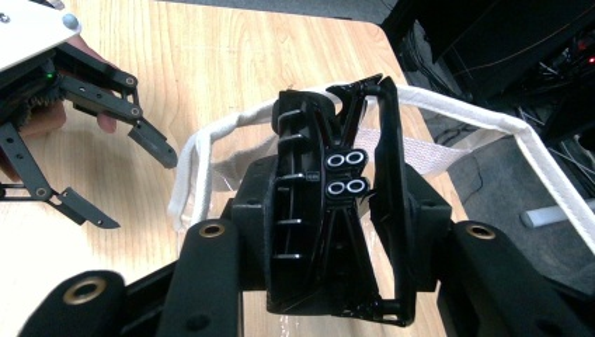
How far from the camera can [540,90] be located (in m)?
1.395

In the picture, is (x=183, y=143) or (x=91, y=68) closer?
(x=91, y=68)

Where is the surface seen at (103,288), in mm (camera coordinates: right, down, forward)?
(-36, 23, 57)

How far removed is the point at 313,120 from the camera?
9.0 centimetres

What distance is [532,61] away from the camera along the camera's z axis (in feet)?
3.757

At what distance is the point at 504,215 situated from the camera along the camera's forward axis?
4.125 feet

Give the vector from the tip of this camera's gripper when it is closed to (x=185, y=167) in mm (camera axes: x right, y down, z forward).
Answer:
(-66, -7, 45)

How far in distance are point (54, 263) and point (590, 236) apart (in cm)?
37.2

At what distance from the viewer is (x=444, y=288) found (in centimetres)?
7.5

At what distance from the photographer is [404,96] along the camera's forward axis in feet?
0.547

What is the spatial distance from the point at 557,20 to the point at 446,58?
41.9 centimetres

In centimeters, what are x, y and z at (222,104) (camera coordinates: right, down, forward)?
(-8.9, -7.6, 36.6)

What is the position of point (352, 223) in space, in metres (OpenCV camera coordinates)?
(0.015, 0.015, 0.082)

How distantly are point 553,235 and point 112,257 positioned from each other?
1635mm

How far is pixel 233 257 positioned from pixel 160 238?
251 mm

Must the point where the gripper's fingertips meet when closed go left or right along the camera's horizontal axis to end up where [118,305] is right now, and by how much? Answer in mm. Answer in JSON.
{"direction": "left", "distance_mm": 41}

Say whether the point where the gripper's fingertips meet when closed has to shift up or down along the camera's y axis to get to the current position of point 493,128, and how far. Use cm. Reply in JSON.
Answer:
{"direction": "up", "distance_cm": 2.9}

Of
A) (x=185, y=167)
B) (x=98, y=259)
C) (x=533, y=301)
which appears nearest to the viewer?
(x=533, y=301)

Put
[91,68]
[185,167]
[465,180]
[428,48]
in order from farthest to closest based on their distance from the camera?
[428,48] → [465,180] → [91,68] → [185,167]

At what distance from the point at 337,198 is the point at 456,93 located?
1.546 m

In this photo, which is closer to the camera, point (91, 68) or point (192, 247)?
point (192, 247)

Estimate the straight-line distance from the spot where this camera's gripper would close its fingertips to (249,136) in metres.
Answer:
0.256

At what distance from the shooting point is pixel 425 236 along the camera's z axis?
0.075 m

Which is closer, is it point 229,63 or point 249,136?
point 249,136

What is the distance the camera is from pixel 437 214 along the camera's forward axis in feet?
0.240

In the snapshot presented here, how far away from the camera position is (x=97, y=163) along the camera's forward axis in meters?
0.294

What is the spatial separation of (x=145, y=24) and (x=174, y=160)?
255 mm
